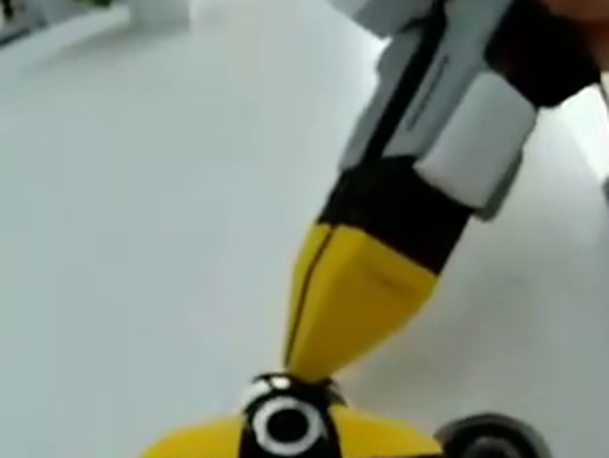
What's the depth to point <427, 91> in inches? A rough figure will do. Leave out the unit.
5

depth of point <366, 211>
Use inches. A rough figure will do. Leave out the unit.
5

What's the depth to point <242, 259> in inches? A rough figure will do. Leave out the unit.
8

Tell me the distance from the camera to point <551, 171>. Use inches. A rough figure will do. Leave out the unit.
10

How far from the camera would you say point <169, 387> is in inches? A rough figure will do. Leave out the unit.
6

From where this photo was taken, how far away is point <591, 412> in inches? A rough figure will do. Leave out the unit.
5

